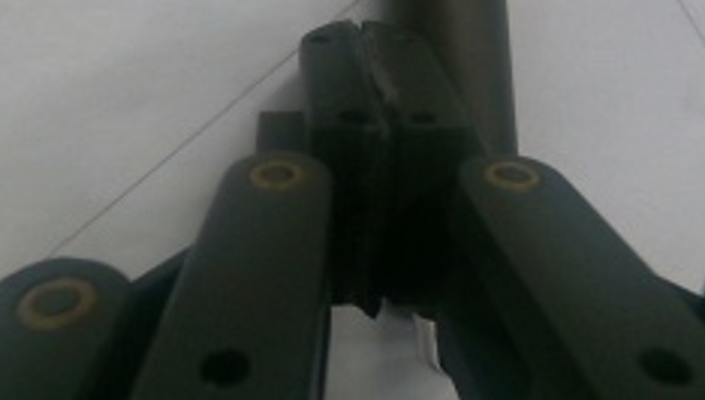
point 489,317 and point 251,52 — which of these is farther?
point 251,52

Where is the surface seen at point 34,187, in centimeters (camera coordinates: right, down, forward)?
(-5.1, -0.2, 10.1)

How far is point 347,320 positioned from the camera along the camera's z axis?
0.120 meters

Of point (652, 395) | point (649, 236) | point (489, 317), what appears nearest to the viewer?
point (652, 395)

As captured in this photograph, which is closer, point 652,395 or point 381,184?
point 652,395

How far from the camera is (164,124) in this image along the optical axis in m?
0.105

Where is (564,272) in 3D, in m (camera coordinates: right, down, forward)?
(0.021, 0.007, 0.066)

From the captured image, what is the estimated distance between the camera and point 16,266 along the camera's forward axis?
0.103 m

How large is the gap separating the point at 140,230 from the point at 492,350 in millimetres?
61

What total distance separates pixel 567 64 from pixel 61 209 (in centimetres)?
9.3

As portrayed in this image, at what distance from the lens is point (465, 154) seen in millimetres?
83

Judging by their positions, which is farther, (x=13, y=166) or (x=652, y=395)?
(x=13, y=166)

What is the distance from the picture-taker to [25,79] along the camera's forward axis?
98 millimetres

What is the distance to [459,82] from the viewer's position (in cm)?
9.6

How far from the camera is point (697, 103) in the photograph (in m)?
0.133

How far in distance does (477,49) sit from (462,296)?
0.037 metres

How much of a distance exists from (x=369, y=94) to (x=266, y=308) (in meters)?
0.037

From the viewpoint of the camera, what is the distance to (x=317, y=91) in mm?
86

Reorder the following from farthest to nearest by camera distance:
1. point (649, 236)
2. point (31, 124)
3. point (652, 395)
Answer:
point (649, 236)
point (31, 124)
point (652, 395)

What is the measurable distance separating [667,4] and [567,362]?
0.315 ft

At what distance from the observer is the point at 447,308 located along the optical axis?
0.088m

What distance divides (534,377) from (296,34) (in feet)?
0.222

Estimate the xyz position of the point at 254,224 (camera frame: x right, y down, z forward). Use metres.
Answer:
(-0.011, 0.003, 0.071)
